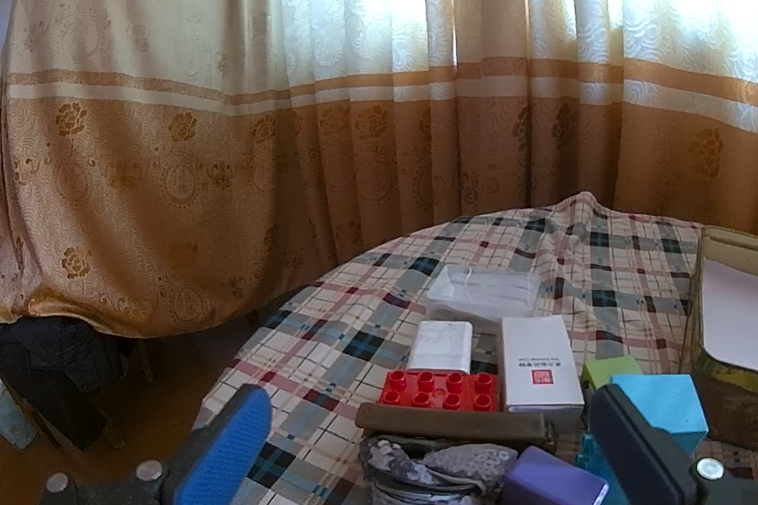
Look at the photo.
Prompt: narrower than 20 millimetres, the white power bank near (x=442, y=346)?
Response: no

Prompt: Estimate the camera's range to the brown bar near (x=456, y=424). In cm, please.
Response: 17.2 centimetres.

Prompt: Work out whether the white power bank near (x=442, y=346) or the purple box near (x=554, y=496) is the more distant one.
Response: The farther one is the white power bank.

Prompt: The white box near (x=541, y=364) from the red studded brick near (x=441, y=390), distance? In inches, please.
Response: Around 2.2 inches, point to point.

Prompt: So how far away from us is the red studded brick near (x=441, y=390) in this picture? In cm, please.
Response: 20.0 centimetres or so.

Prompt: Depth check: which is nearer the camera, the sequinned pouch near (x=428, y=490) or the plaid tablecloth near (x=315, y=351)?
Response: That would be the sequinned pouch.

